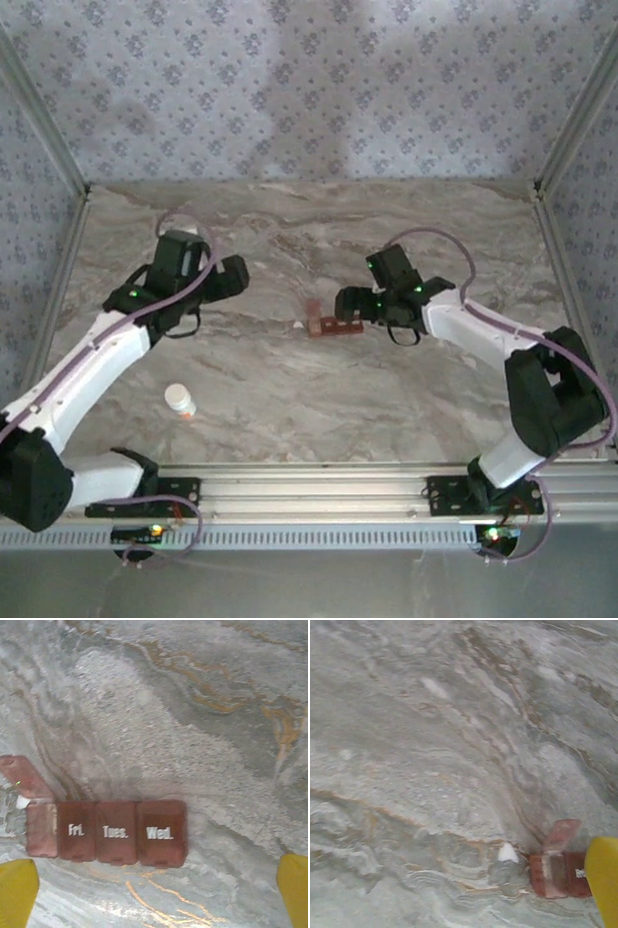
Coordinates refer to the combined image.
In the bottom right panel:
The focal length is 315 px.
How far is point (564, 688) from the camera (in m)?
0.385
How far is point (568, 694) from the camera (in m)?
0.385
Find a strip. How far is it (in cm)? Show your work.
Position in the image: (555, 872)
Endpoints: (552, 827), (562, 897)
Span in the image = √((562 − 552)² + (897 − 827)²) = 71 px
Real span ≈ 6.5 cm
Distance from the camera = focal length × real span / span in the image = 315 × 6.5 / 71 = 28.8 cm
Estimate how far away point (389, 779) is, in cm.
28.6
